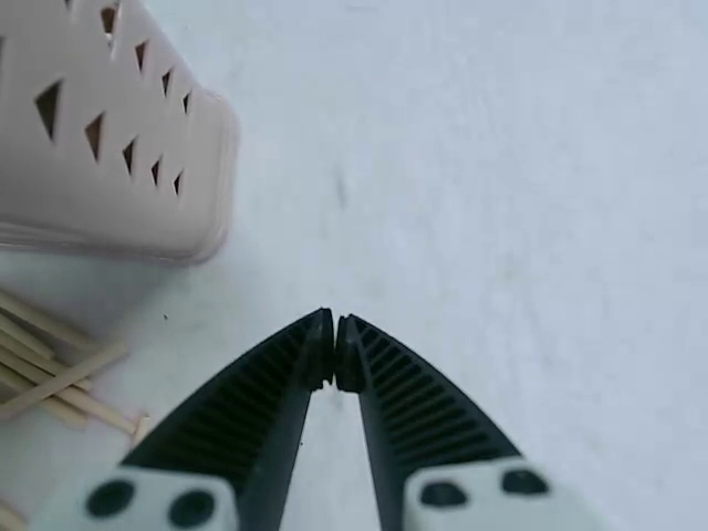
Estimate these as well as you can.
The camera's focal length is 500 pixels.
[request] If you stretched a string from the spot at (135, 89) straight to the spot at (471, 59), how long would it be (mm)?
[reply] 145 mm.
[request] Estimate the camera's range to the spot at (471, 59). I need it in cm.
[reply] 22 cm.
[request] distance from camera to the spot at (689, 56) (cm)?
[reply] 22 cm.
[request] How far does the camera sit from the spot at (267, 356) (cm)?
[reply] 12 cm.
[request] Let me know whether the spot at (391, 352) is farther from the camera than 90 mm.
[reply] Yes.
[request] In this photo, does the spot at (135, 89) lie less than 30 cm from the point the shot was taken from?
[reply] Yes.
